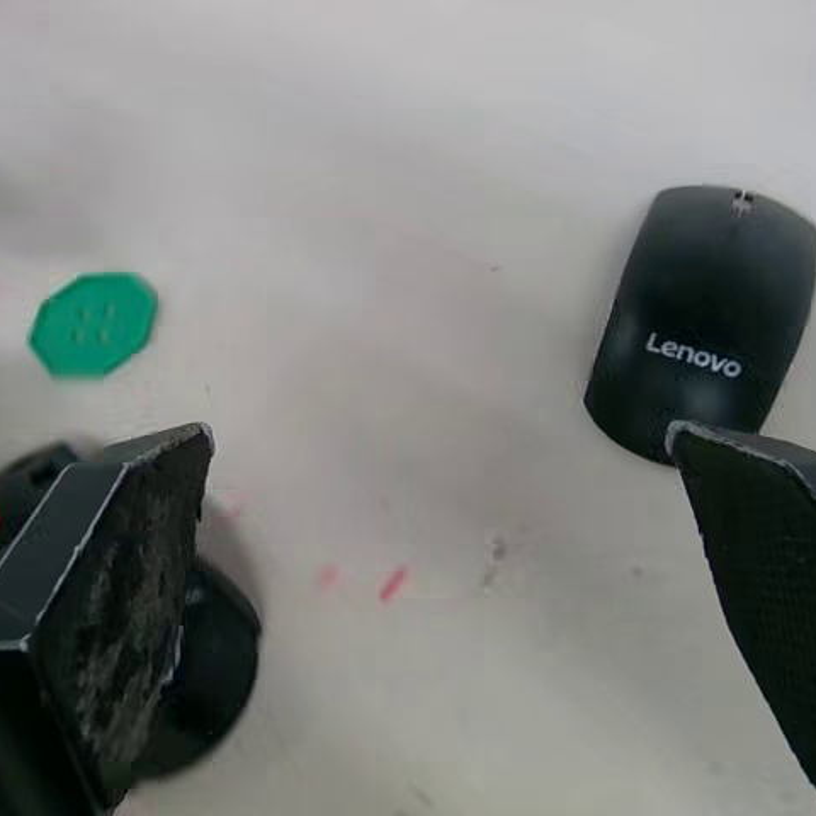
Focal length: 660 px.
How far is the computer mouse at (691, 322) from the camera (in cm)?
18.6
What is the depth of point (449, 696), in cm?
16.8
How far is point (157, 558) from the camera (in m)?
0.077
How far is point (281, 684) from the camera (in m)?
0.177
